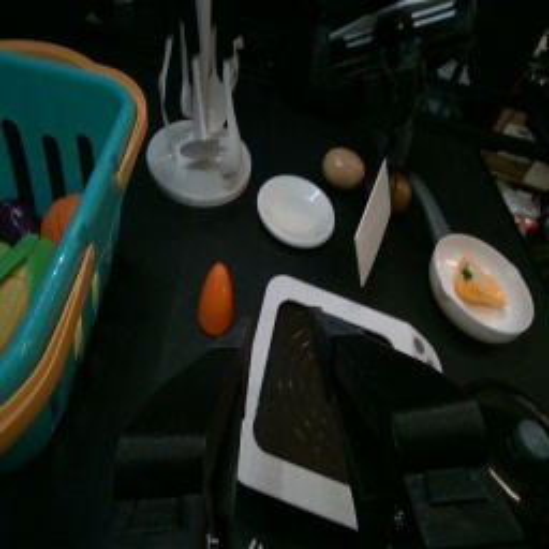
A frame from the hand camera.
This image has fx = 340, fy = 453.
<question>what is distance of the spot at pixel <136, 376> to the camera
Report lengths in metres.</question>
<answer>0.273 metres</answer>
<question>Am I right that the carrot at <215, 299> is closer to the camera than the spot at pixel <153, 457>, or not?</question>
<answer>No</answer>
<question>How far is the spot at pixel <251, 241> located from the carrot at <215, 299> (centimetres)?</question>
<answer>9.6 centimetres</answer>
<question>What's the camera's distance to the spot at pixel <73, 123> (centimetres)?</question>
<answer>28.7 centimetres</answer>
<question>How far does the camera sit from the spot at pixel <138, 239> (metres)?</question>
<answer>0.347 metres</answer>
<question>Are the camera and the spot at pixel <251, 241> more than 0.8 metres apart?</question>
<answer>No</answer>
